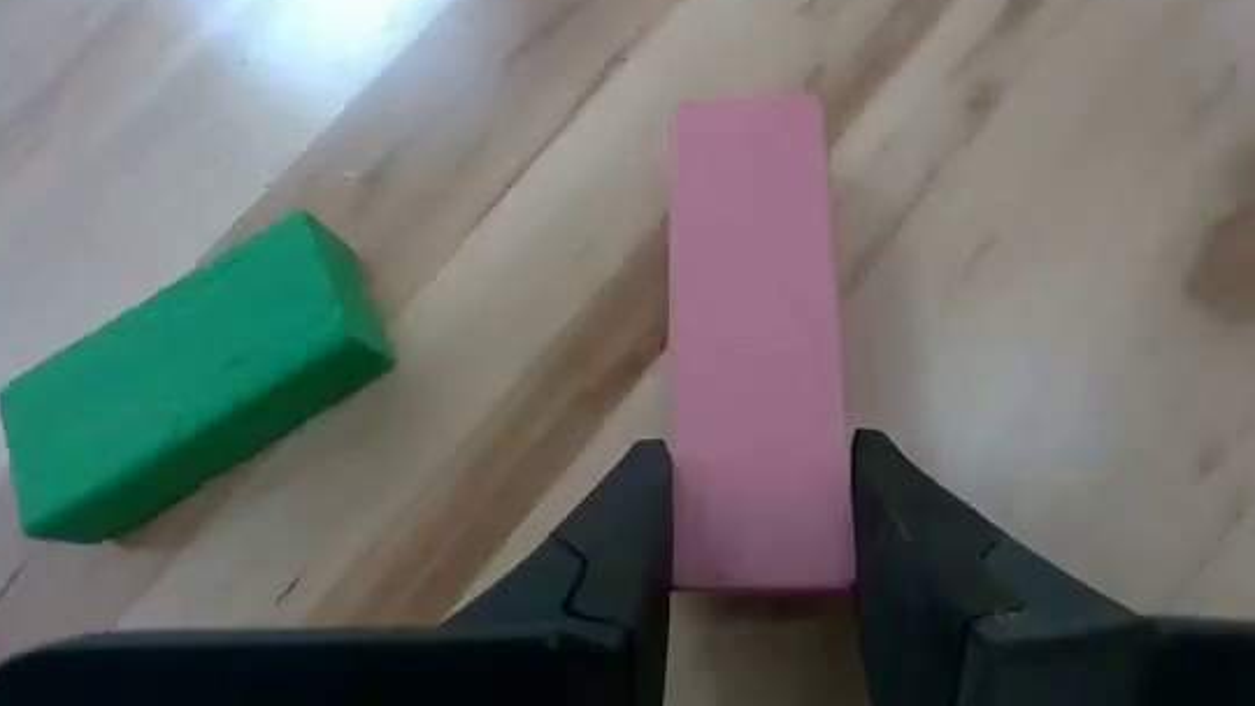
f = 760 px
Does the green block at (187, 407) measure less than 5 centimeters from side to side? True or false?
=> true
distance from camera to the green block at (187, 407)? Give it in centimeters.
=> about 11.4 centimeters
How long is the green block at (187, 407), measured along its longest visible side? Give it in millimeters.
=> about 61 millimeters
